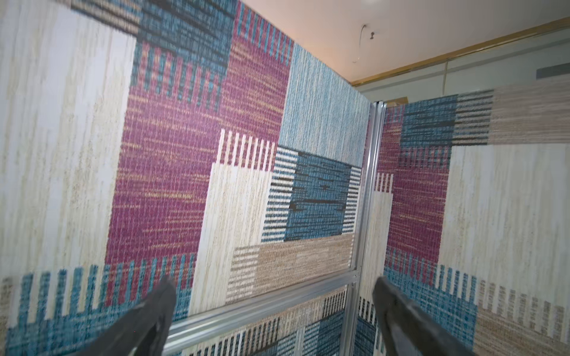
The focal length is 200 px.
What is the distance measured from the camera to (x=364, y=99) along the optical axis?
0.642 m

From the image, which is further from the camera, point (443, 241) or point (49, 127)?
point (443, 241)

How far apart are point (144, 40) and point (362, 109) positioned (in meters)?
0.586

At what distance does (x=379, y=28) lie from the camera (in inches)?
70.44

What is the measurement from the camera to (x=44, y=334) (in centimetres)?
25.1

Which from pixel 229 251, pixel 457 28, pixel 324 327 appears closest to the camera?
pixel 229 251

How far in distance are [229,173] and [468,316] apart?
646 mm

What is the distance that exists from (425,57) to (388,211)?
2.247 m

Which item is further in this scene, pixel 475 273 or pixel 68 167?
pixel 475 273

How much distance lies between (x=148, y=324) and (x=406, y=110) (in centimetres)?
75.4

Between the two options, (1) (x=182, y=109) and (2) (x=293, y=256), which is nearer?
(1) (x=182, y=109)

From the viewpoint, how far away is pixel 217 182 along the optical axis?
0.366m

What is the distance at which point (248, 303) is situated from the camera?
0.423 meters

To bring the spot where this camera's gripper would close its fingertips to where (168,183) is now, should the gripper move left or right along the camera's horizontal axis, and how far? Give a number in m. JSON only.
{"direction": "left", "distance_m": 0.171}

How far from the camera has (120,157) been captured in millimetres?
278

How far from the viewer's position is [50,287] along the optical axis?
0.250m

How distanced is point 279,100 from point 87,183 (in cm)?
34.6

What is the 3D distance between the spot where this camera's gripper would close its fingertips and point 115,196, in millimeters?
291

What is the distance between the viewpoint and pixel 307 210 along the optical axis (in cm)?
52.0

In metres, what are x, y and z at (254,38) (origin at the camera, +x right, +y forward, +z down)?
(-0.041, 0.384, -0.244)

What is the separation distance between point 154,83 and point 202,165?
0.134 meters

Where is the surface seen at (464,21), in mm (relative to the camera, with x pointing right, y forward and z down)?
(1523, 1603, -1145)

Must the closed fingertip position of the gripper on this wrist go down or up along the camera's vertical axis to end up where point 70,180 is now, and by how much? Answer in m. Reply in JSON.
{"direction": "up", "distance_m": 0.042}

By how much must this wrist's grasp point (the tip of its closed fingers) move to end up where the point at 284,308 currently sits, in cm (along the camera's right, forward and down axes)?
(2.0, 37.2, 24.8)

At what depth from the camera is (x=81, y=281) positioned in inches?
10.51

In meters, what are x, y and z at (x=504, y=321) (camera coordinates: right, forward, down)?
(0.501, 0.436, 0.305)

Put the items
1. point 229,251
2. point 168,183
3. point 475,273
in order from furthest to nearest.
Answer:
point 475,273 > point 229,251 > point 168,183
